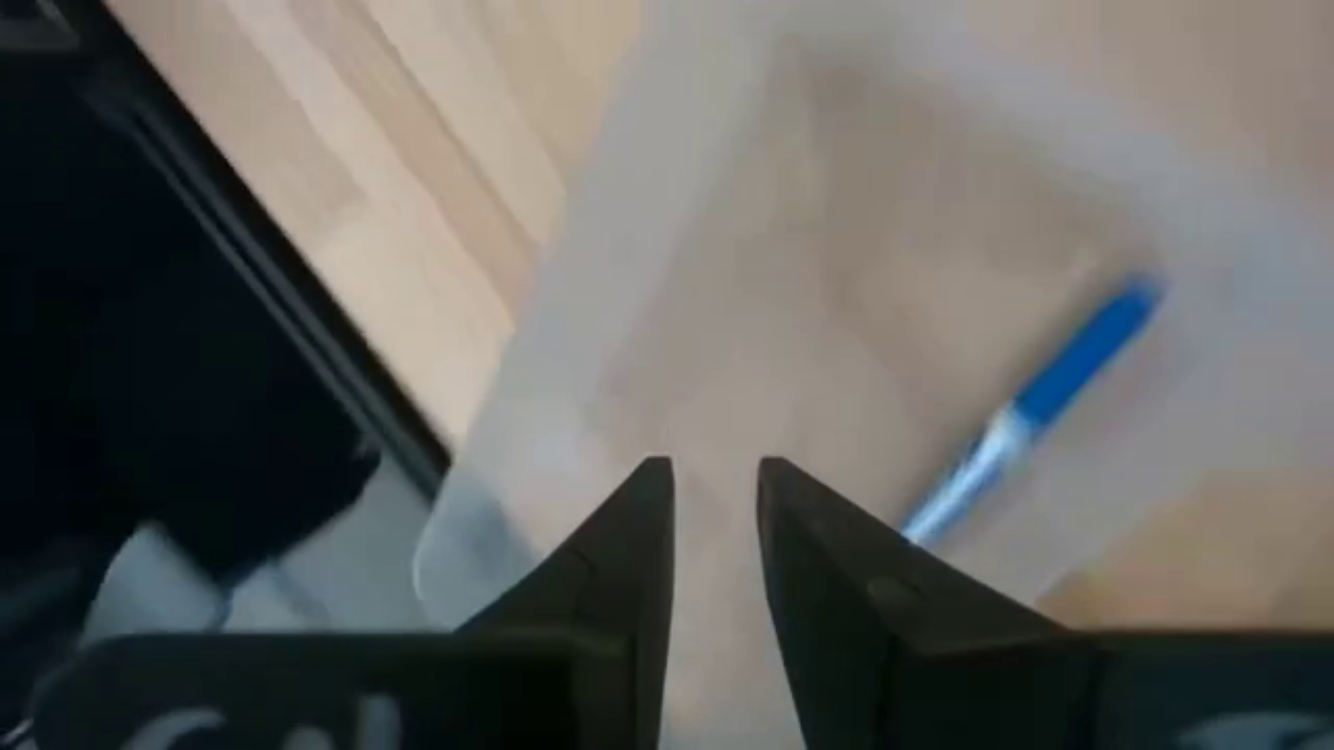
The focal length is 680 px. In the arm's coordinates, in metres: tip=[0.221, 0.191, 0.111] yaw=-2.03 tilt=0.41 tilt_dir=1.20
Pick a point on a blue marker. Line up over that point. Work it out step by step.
Blue marker: pixel (1034, 413)
Spot straight below the gripper: (845, 302)
Gap right in the image ~ 0.056 m
Gap up in the image ~ -0.025 m
Image right, in the arm's axes = (cos(yaw), sin(yaw)) = (cos(-2.03), sin(-2.03)) = (-0.443, -0.896)
Image up, in the arm's axes = (-sin(yaw), cos(yaw)) = (0.896, -0.443)
Move = gap right * image right + gap up * image up = 0.056 * (-0.443, -0.896) + (-0.025) * (0.896, -0.443) = (-0.047, -0.039) m
New position = tip + move = (0.221, 0.191) + (-0.047, -0.039) = (0.174, 0.152) m
Length of the move = sqrt((-0.047)**2 + (-0.039)**2) = 0.061 m
Lined up before moving (within 0.02 m)? 0.061 >= 0.02, so no
